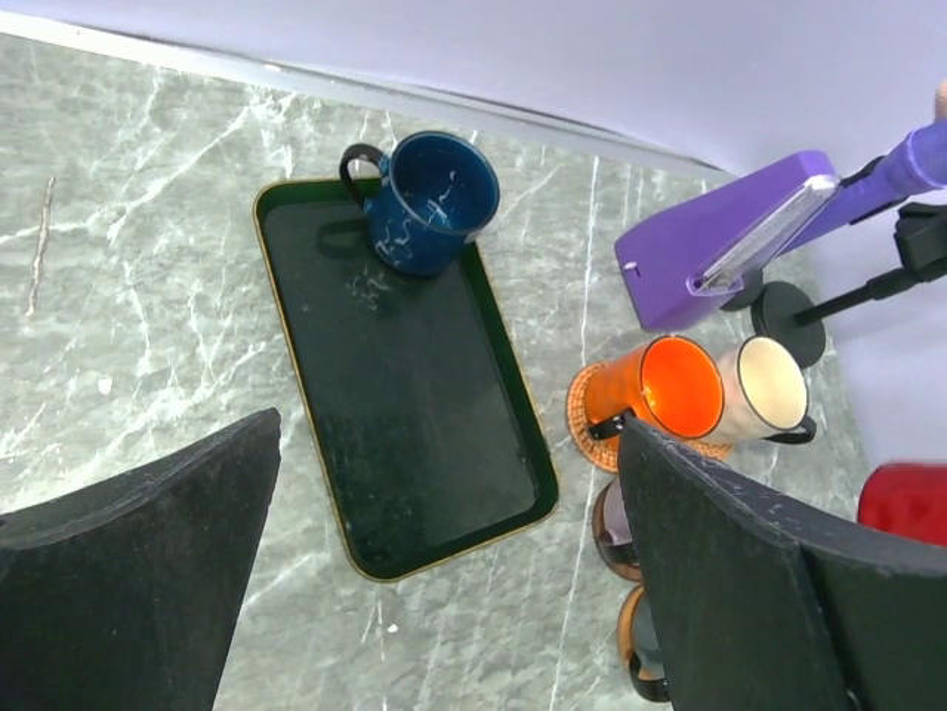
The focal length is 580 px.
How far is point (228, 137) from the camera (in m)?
0.47
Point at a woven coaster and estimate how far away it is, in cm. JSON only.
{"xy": [597, 452], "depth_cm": 51.9}
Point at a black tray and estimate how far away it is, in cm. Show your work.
Pixel: (419, 406)
Edge pixels: (357, 207), (462, 551)
Size in pixels = sqrt((462 - 357)**2 + (551 - 207)**2) = 360 px
Physical size ~ 29.7 cm
Distance = focal length * physical size / size in pixels = 580 * 29.7 / 360 = 47.9 cm
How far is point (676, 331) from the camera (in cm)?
60.9
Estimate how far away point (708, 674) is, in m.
0.09
